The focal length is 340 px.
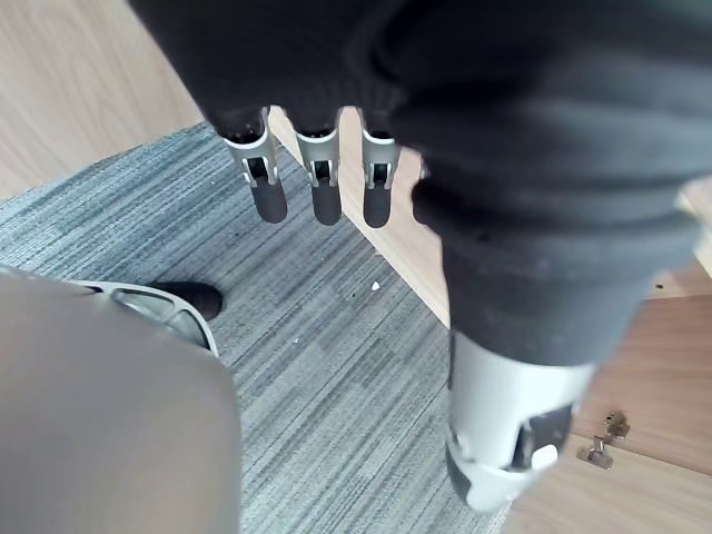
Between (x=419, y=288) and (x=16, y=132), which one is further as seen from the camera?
(x=419, y=288)

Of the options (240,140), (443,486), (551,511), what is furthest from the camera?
(443,486)

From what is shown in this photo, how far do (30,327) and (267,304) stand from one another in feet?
1.43

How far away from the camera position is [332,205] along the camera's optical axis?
193 mm

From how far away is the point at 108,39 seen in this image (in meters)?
0.33

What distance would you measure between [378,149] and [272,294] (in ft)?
1.61

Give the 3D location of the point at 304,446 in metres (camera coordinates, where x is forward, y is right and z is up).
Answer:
(0.573, -0.105, -0.285)

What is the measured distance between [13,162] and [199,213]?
22.4 cm

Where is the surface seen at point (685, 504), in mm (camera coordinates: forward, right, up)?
(437, 419, -297)

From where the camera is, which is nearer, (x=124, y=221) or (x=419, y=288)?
(x=124, y=221)

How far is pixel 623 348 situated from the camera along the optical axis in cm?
66.4

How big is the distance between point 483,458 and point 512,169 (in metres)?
0.06

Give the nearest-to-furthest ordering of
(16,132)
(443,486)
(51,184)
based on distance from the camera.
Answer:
(16,132) < (51,184) < (443,486)

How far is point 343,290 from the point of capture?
2.079 ft

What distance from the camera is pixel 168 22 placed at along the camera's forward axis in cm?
4.9

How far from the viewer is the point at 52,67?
1.059 ft

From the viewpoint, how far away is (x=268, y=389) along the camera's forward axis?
0.57 meters

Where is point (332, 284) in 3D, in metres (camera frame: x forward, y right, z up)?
(0.629, -0.064, -0.012)

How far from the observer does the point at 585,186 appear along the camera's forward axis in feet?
0.13

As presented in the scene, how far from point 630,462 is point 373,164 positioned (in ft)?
2.12

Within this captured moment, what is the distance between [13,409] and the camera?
12.0cm

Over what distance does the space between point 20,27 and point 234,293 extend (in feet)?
1.27
